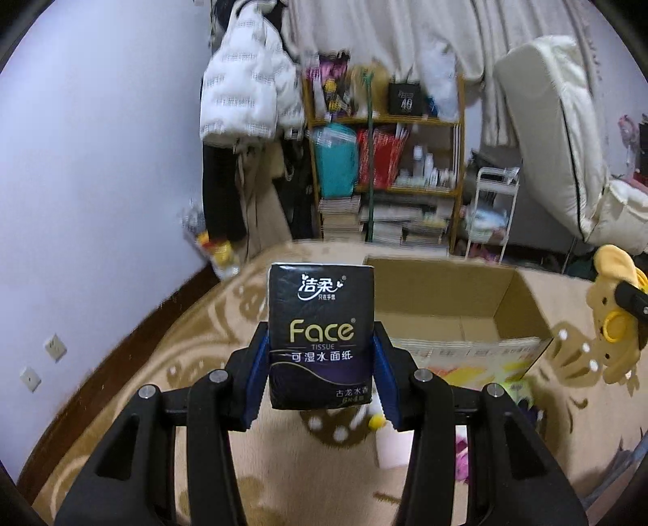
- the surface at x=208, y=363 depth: 34.6 cm
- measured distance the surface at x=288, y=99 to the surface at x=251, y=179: 39.3 cm
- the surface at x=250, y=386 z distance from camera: 7.4 cm
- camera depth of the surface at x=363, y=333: 10.0 cm
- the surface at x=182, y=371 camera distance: 32.8 cm
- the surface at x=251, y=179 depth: 104.9 cm
